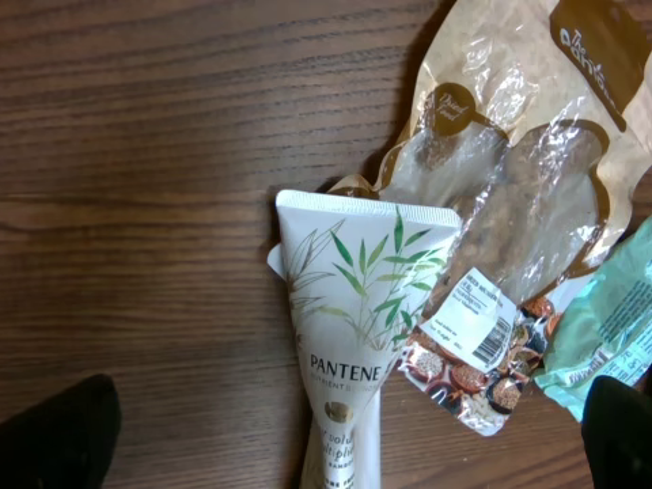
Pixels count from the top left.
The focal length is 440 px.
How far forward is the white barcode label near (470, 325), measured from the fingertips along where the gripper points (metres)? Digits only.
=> 0.108
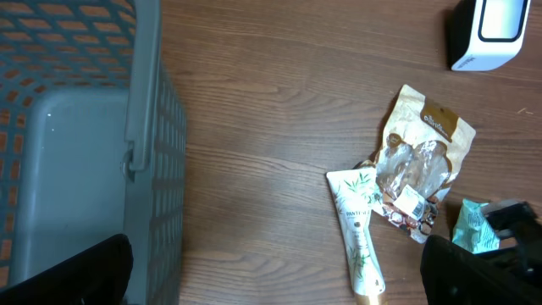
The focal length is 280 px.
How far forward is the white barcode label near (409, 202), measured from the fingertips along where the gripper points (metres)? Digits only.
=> 0.286
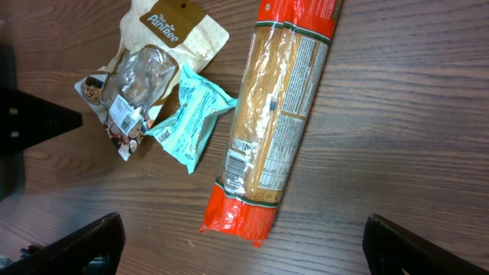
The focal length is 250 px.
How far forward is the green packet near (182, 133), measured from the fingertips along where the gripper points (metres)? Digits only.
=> 0.214
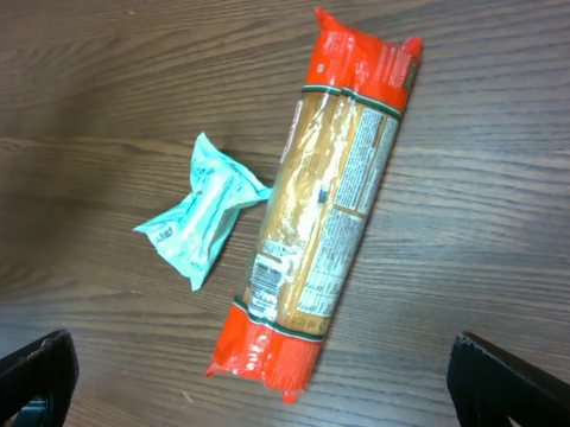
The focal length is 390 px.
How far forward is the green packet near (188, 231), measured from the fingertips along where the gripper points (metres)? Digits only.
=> 0.234
